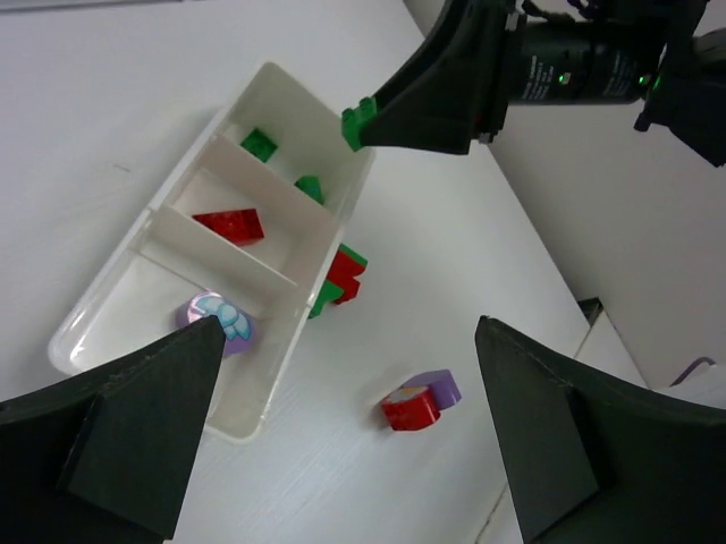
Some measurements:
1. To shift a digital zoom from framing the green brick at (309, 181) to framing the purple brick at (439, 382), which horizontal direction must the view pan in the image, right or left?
right
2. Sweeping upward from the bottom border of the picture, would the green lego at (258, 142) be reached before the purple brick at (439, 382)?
no
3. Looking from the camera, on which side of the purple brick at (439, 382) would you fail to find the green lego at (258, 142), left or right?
right
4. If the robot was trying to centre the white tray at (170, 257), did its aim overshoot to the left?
no
